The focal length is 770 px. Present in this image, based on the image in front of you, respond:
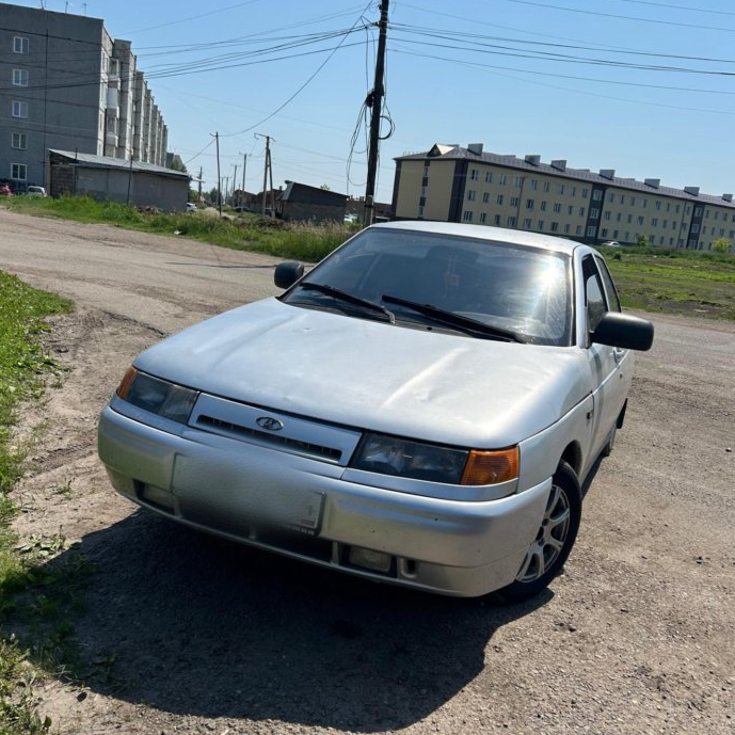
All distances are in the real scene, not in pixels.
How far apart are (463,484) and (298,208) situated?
5919 centimetres

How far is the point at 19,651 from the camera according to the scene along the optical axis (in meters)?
2.61

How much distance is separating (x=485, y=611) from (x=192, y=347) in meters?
1.71

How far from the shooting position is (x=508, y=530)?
2.77m

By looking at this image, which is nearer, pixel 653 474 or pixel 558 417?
pixel 558 417

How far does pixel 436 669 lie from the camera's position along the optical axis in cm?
281

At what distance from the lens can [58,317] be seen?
332 inches

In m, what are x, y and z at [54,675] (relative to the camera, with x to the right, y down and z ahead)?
(-1.02, 1.01, 2.52)

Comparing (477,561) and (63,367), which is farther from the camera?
(63,367)

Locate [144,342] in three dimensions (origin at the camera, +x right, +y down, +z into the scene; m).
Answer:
(-2.27, -0.25, 7.79)

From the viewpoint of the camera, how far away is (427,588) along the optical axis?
8.99ft

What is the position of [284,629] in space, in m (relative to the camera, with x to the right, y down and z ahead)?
(-0.32, 1.00, 2.93)

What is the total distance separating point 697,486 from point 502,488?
3156 mm

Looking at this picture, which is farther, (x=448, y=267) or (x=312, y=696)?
(x=448, y=267)

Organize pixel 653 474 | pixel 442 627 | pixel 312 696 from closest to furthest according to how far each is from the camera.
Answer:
pixel 312 696, pixel 442 627, pixel 653 474

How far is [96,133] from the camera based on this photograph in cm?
7608

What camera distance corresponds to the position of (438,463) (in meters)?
2.70

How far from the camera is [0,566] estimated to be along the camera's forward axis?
3.11m

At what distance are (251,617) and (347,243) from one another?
2.45 metres

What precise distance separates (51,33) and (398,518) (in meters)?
83.9

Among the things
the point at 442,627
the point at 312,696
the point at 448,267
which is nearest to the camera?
the point at 312,696

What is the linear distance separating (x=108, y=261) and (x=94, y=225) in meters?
15.1

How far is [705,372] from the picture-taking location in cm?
996
